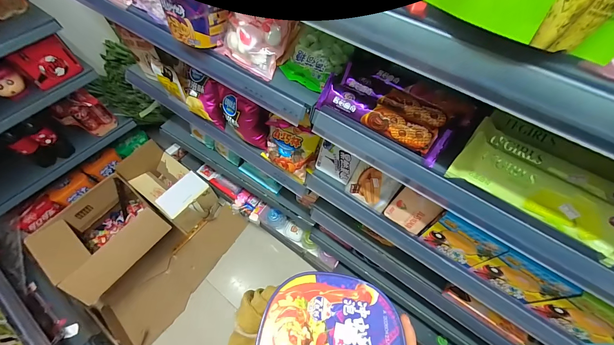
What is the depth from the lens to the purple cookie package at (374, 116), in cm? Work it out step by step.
Edge pixels: (325, 84), (442, 143)
Actual size across the view: about 21.4 cm
Size in pixels = sqrt((442 - 325)^2 + (143 - 84)^2) = 131 px
Focal length: about 260 px
Distance from the camera = focal length * actual size / size in pixels = 260 * 21.4 / 131 = 42.5 cm
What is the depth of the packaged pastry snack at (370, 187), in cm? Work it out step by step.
Edge pixels: (353, 172), (393, 196)
Actual size across the view: about 10.7 cm
Size in pixels = sqrt((393 - 353)^2 + (196 - 172)^2) = 47 px
Distance from the camera = focal length * actual size / size in pixels = 260 * 10.7 / 47 = 59.2 cm
